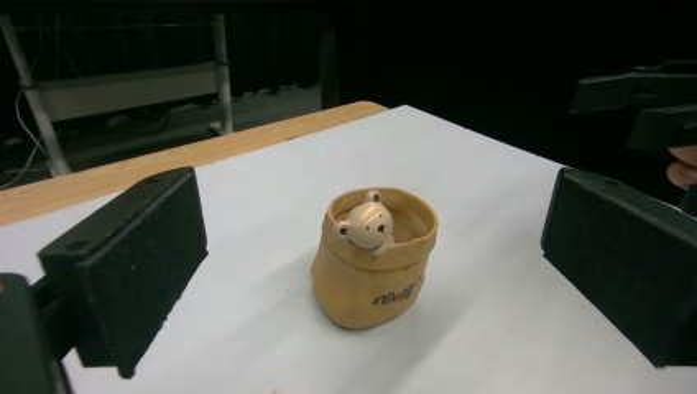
[request] Before I go further, how long is the tan paper-bag-shaped cup?
[reply] 105 mm
[request] Not the length, the width: how wide is the tan paper-bag-shaped cup?
[reply] 74 mm
[request] Report the depth value at the tan paper-bag-shaped cup.
[reply] 230 mm
